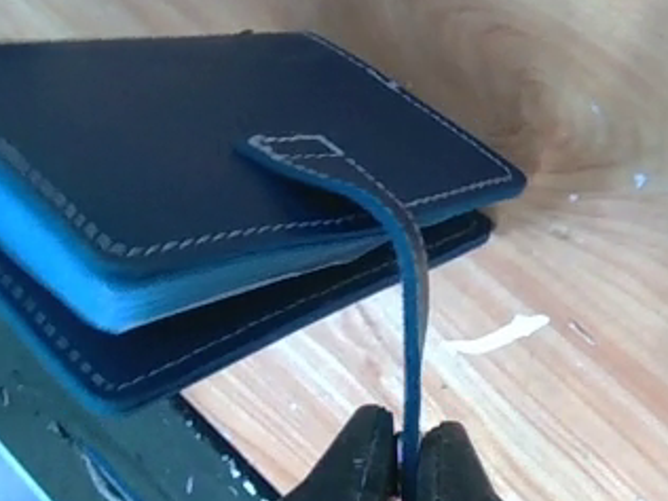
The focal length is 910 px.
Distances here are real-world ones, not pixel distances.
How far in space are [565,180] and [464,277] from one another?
0.039 m

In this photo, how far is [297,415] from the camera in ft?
0.922

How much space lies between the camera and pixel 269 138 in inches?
6.62

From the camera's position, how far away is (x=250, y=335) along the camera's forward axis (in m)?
0.151

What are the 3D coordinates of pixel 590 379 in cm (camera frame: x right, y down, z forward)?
(5.8, 2.9, 19.9)

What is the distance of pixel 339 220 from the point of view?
153mm

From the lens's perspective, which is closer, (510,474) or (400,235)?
(400,235)

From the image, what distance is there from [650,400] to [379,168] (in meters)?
0.078

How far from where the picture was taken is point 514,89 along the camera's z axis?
0.192 m

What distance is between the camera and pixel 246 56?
0.200 meters

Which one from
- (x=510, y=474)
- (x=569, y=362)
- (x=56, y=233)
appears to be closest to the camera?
(x=56, y=233)

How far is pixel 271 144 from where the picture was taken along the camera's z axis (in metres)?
0.166

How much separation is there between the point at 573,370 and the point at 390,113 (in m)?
0.071

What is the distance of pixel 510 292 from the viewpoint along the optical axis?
0.208 meters

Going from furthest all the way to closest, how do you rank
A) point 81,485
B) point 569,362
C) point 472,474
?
point 81,485 → point 569,362 → point 472,474

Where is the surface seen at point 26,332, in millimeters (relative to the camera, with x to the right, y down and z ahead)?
(-46, 13, 145)

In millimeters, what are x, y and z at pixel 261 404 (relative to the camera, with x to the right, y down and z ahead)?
(-22, 49, 292)

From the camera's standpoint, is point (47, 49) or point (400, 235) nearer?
point (400, 235)

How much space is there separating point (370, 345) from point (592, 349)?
2.74 inches

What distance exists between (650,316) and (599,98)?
4.6 centimetres

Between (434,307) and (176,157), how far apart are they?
0.092 metres

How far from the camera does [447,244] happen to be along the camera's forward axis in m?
0.188

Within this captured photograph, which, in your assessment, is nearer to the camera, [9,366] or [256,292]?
[256,292]
